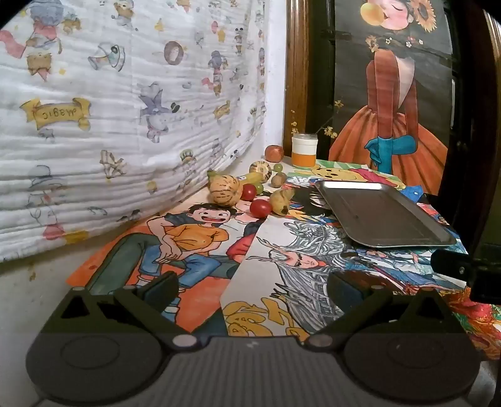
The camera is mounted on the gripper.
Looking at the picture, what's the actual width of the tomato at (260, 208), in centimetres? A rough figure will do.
3
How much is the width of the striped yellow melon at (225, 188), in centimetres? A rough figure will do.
5
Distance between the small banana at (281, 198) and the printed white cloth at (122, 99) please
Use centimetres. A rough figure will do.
26
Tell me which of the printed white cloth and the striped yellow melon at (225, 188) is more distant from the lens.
striped yellow melon
